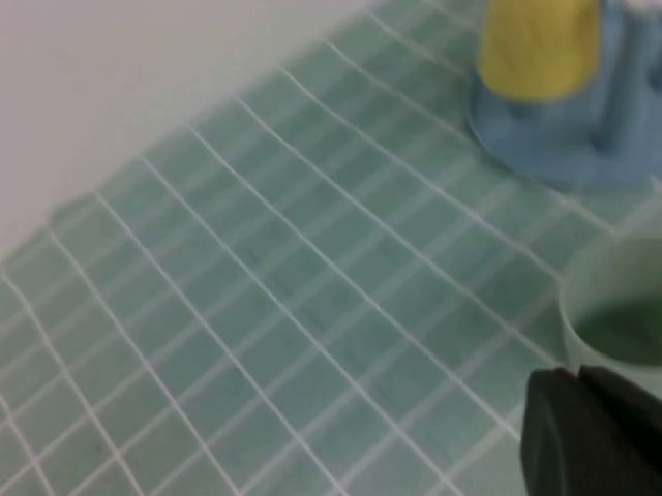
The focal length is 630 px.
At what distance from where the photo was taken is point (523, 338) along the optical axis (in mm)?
383

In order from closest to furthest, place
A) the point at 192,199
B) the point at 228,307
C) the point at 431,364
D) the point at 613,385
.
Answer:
the point at 613,385
the point at 431,364
the point at 228,307
the point at 192,199

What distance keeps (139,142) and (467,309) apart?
337 millimetres

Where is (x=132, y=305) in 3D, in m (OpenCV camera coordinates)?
(-0.155, 0.039, 0.490)

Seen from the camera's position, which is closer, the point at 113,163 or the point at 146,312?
the point at 146,312

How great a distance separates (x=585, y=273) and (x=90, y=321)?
0.359m

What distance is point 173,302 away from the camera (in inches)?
18.93

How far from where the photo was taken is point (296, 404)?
0.409 meters

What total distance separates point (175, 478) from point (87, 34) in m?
0.326

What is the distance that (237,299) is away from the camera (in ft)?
1.528

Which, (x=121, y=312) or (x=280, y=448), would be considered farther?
(x=121, y=312)

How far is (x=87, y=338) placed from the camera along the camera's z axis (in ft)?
1.593

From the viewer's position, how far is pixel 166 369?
1.480 feet

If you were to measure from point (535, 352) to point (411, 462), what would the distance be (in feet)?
0.321

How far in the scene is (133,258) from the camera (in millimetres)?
514

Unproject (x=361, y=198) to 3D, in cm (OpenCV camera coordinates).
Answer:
(2.2, -4.3, 48.1)

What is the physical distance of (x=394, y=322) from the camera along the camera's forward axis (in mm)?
416

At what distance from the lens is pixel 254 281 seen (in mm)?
470

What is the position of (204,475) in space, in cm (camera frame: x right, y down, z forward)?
(-8.1, 14.0, 40.3)

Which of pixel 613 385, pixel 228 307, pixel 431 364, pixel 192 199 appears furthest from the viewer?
pixel 192 199

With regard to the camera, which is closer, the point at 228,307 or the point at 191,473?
the point at 191,473

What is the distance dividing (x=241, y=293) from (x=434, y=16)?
28.8 centimetres

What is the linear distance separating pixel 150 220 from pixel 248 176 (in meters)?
0.090
